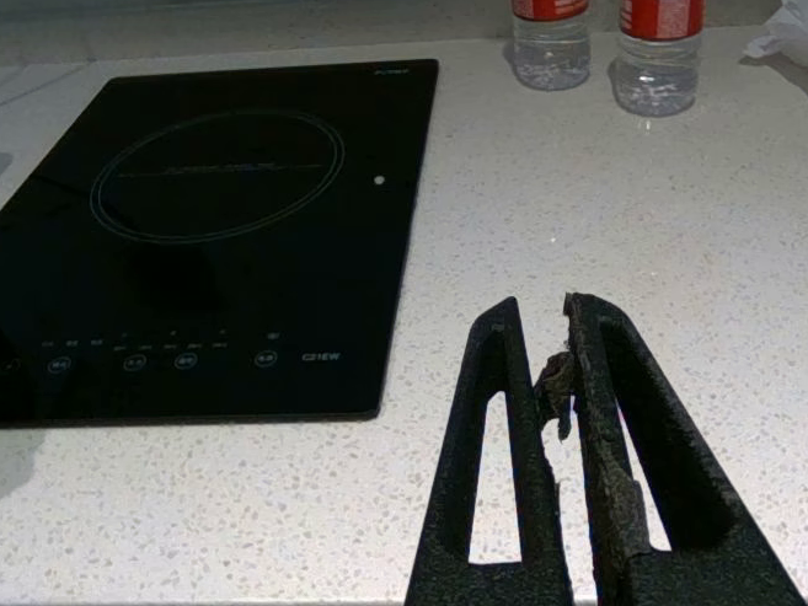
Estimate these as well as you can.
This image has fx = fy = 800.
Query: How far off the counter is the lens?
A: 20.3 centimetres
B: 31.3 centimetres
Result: B
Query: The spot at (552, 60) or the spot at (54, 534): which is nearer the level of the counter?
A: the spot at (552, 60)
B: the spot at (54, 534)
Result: B
